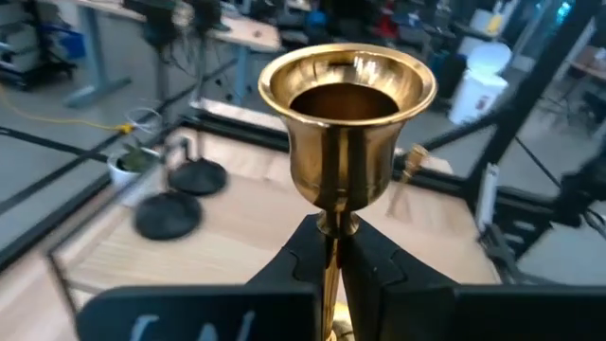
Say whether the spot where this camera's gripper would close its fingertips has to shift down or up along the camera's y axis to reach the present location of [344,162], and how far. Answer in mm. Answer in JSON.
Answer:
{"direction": "up", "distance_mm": 22}

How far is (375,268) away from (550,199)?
0.94m

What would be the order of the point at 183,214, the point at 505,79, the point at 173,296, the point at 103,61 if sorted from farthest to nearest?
the point at 505,79 → the point at 103,61 → the point at 183,214 → the point at 173,296

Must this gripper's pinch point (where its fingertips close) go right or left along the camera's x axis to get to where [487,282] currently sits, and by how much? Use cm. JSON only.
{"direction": "right", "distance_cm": 31.0}

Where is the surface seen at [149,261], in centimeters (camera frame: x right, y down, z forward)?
(-14.1, 8.0, 27.5)

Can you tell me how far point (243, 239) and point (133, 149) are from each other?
30.8cm

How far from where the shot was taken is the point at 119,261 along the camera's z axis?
0.882 ft

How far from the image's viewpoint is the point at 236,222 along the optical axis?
0.34 metres

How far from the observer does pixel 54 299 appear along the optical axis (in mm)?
373

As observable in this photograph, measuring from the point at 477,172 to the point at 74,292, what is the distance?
751 millimetres

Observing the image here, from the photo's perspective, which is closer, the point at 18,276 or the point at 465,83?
the point at 18,276

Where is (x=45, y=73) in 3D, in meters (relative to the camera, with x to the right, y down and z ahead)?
(-2.154, -0.830, 2.517)

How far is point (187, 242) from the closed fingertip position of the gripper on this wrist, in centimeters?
23.3

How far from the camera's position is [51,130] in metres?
2.02

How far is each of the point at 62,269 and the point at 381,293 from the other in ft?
0.96

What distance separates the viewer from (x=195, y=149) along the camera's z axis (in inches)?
27.30

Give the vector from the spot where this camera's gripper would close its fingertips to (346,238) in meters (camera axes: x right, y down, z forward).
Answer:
(0.001, -0.001, -0.022)

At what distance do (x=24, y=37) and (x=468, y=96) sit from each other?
4.24 meters

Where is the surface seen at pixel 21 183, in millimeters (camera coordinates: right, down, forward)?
(-1504, 52, 1607)

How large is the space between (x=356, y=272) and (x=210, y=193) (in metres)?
0.31

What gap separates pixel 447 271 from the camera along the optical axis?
54.0 centimetres

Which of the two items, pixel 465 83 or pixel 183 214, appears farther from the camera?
pixel 465 83

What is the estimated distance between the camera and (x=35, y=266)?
0.40 meters

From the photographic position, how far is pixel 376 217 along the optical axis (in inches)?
24.49

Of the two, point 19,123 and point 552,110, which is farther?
point 552,110

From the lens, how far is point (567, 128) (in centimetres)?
435.5

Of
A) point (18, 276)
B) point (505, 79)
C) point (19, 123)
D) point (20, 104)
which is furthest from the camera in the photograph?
point (505, 79)
